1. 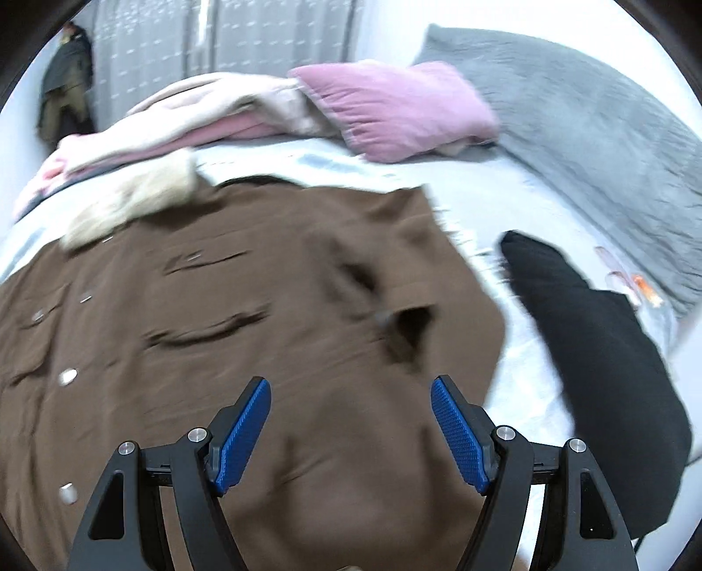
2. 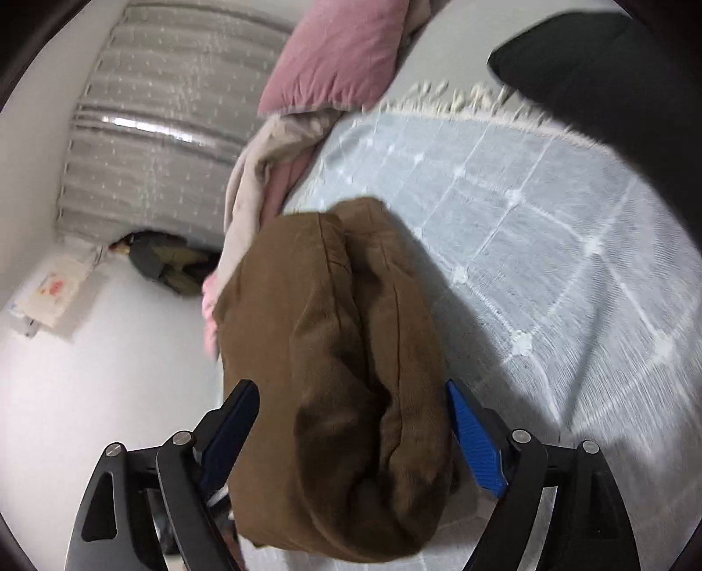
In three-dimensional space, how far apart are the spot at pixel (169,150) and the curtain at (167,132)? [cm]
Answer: Around 17.6 cm.
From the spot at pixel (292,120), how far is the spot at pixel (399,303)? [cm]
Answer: About 67.3 cm, straight-line.
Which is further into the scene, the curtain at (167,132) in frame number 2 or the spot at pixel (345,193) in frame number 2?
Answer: The more distant is the curtain at (167,132) in frame number 2.
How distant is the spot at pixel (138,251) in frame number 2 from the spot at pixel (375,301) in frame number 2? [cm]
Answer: About 273.7 cm apart.
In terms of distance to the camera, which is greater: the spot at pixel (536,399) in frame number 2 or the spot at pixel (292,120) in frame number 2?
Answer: That's the spot at pixel (292,120) in frame number 2.
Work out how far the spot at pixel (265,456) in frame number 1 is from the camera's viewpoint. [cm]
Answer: Its depth is about 14.2 cm.
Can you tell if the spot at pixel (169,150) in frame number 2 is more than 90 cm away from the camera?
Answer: yes
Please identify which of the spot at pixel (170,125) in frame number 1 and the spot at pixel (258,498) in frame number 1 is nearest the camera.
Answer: the spot at pixel (258,498) in frame number 1
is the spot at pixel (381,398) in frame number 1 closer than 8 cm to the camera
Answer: no
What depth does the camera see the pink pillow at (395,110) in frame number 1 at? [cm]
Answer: That's 53.8 cm.
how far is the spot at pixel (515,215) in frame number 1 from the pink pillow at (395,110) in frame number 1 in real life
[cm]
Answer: Best guess: 38.0 cm.
